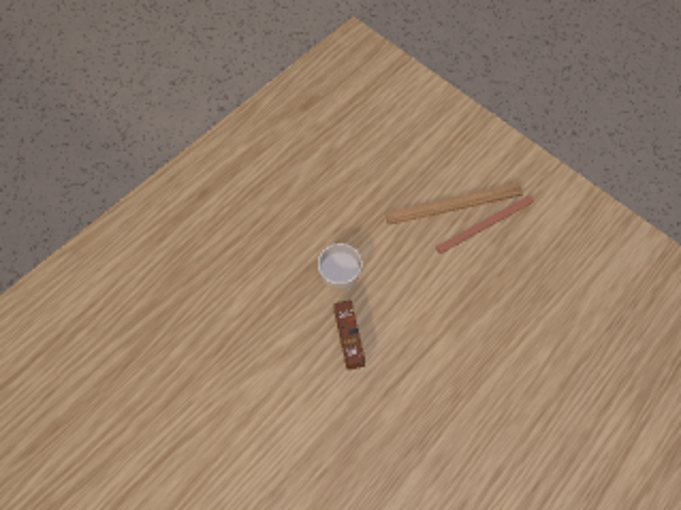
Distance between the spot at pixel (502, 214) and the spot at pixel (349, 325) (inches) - 8.1 in
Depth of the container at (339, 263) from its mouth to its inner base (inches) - 0.7 in
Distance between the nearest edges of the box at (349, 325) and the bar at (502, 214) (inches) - 4.2 in
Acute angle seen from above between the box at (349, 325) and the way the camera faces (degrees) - 11 degrees
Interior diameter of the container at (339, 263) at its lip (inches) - 1.6 in
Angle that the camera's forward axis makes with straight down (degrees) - 24 degrees
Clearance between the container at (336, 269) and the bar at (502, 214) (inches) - 3.2 in
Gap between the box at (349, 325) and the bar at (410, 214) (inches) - 3.8 in
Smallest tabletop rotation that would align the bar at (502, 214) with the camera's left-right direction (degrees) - 30 degrees
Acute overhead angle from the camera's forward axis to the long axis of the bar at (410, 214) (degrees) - 77 degrees
